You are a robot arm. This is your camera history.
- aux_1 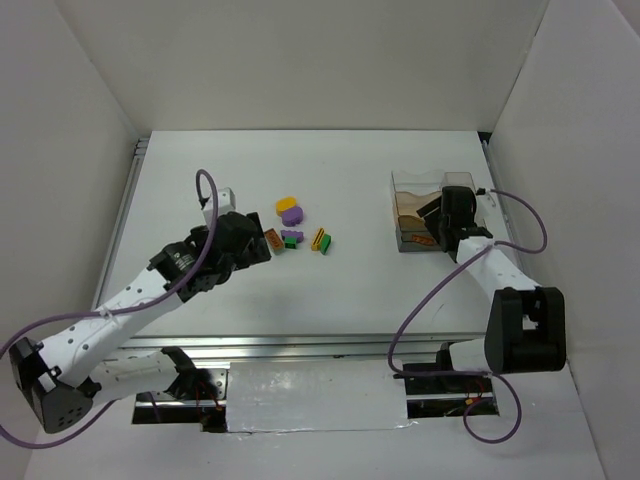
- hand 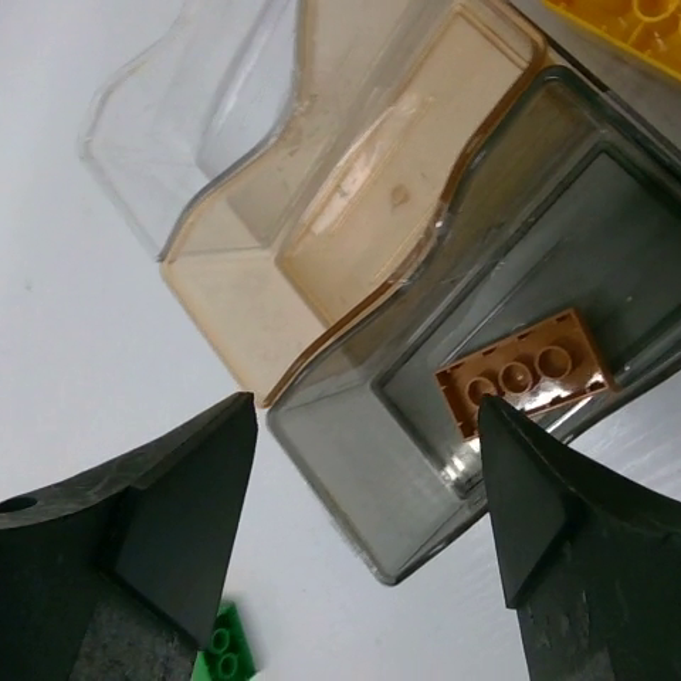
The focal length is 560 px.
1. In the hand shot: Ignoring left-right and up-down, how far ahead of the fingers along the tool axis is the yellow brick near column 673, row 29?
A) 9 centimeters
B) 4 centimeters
A)
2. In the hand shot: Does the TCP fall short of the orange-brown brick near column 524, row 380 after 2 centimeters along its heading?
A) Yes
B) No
A)
